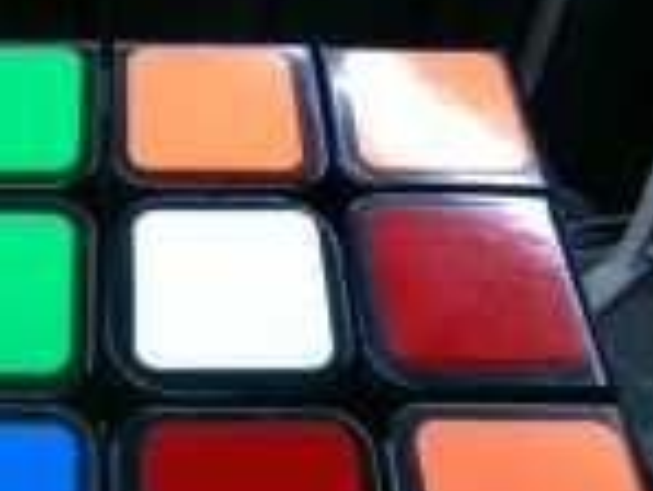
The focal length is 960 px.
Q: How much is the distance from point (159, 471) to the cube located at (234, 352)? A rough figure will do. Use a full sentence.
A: As the crow flies, point (159, 471) to the cube located at (234, 352) is 11 millimeters.
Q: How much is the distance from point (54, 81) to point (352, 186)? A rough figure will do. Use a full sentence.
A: As the crow flies, point (54, 81) to point (352, 186) is 29 millimeters.
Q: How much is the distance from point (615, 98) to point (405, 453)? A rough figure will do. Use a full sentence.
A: As the crow flies, point (615, 98) to point (405, 453) is 2091 millimeters.
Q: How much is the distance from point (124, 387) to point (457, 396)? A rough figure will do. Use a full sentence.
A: As the crow flies, point (124, 387) to point (457, 396) is 25 millimeters.
